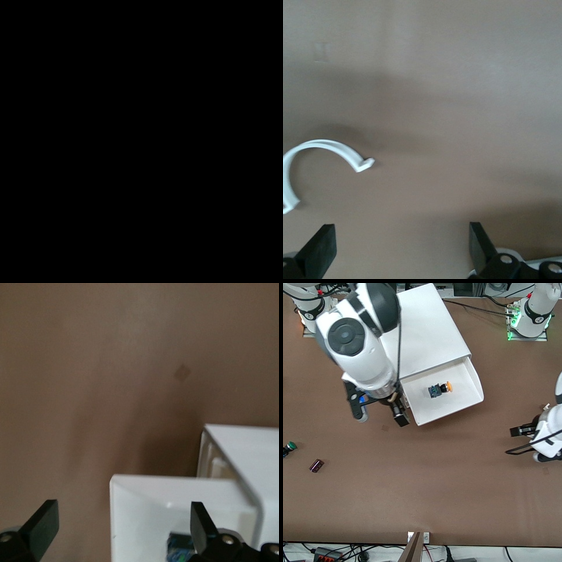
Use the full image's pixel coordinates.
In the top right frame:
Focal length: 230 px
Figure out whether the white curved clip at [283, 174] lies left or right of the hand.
Left.
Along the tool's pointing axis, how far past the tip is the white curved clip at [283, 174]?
9.3 inches.
